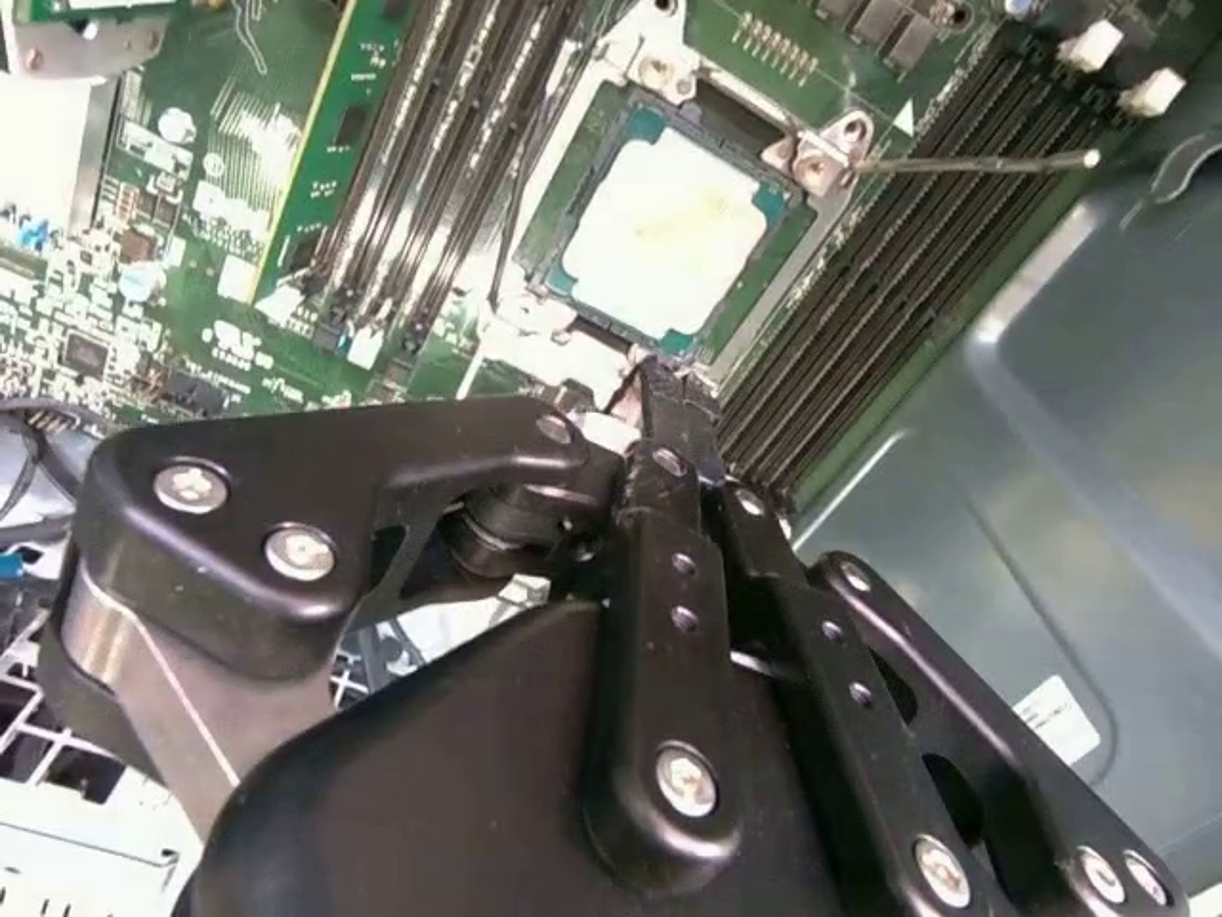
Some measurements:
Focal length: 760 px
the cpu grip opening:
43 mm
